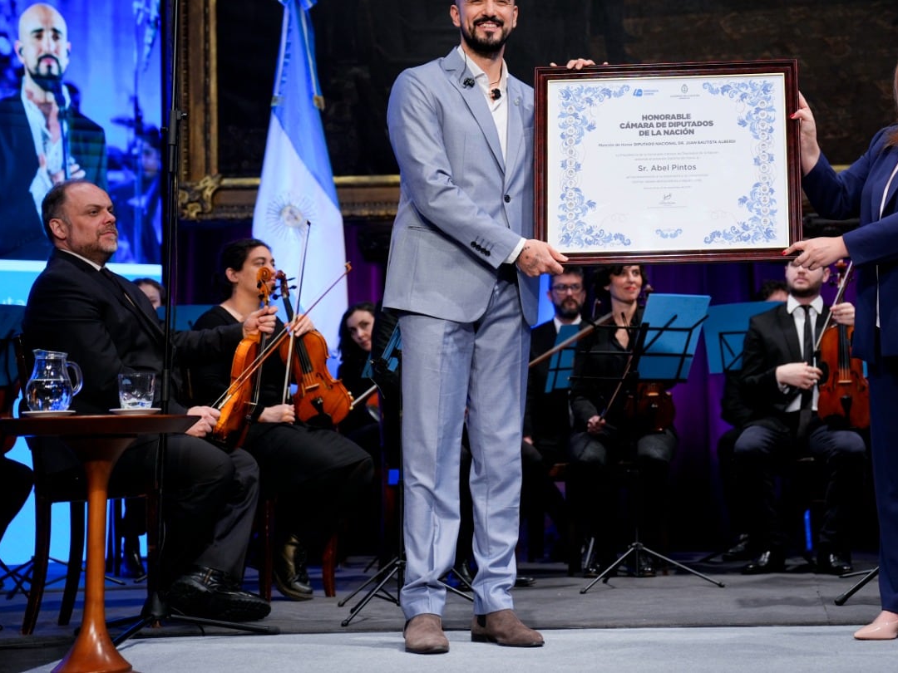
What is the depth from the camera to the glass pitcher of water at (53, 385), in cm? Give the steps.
Edge pixels: (53, 350), (53, 413)
True size across the view ≈ 17.1 cm
Size in the image = 413 − 350 = 63 px
Focal length ≈ 1280 px
Depth = focal length × true size / size in the image = 1280 × 17.1 / 63 = 347.4 cm
